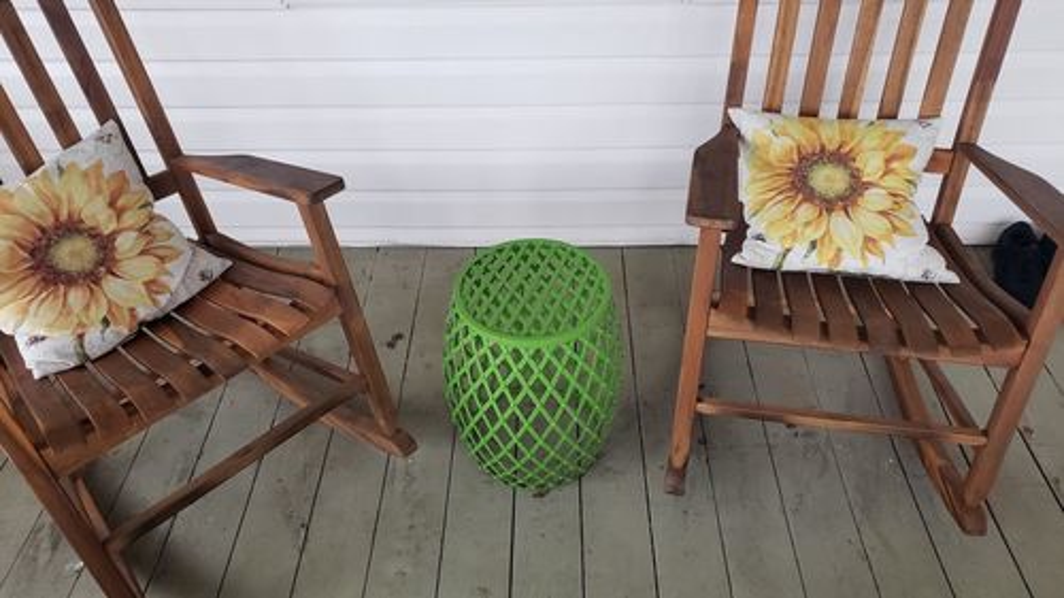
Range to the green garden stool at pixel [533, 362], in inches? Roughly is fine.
That's 77 in.

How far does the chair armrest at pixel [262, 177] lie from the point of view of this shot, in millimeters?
1965 mm from the camera.

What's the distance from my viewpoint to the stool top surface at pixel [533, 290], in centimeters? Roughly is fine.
The stool top surface at pixel [533, 290] sits about 212 cm away.

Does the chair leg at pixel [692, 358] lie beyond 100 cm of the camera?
Yes.

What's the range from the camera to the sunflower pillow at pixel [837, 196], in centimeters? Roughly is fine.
It's roughly 198 cm from the lens.

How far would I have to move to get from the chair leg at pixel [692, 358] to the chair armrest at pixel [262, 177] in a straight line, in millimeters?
879 mm

